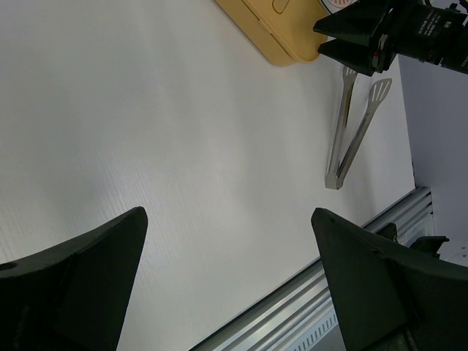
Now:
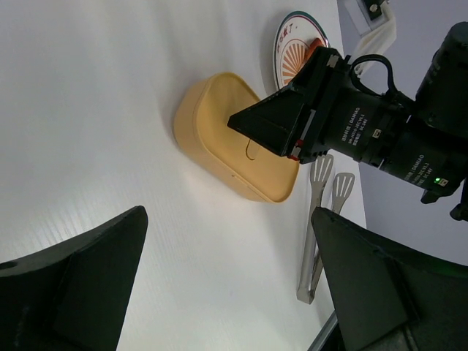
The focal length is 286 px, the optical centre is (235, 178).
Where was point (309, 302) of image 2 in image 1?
[337, 187]
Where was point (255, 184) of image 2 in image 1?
[279, 31]
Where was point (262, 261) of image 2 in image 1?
[289, 130]
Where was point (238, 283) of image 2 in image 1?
[263, 138]
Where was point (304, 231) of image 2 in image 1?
[335, 122]
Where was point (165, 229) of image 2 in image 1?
[199, 60]
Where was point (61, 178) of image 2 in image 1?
out of view
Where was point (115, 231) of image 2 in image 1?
on the gripper
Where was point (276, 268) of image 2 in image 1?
[303, 144]
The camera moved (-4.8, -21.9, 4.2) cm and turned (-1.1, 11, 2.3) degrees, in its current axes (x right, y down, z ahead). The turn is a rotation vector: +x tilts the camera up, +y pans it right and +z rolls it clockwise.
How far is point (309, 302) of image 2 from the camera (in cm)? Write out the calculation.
In image 1: (337, 187)
Lens distortion: small
With the camera's turn undone = (337, 187) rotated by (1.1, -11, -2.3) degrees = (279, 178)
Parallax in y = 178 - 302 = -124 px
Pixels from centre = 178 - 178 = 0 px
Depth = (focal length * move down - pixels from centre * move ahead) / parallax = (286 * (-21.9) - 0 * 4.2) / (-124) = (-6263.4 - 0) / (-124) = -6263.4 / (-124) = 50.5 cm
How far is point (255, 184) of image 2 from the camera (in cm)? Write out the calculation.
In image 1: (279, 31)
Lens distortion: small
With the camera's turn undone = (279, 31) rotated by (1.1, -11, -2.3) degrees = (218, 25)
Parallax in y = 25 - 184 = -159 px
Pixels from centre = 25 - 178 = -153 px
Depth = (focal length * move down - pixels from centre * move ahead) / parallax = (286 * (-21.9) - (-153) * 4.2) / (-159) = (-6263.4 - (-642.6)) / (-159) = -5620.8 / (-159) = 35.4 cm
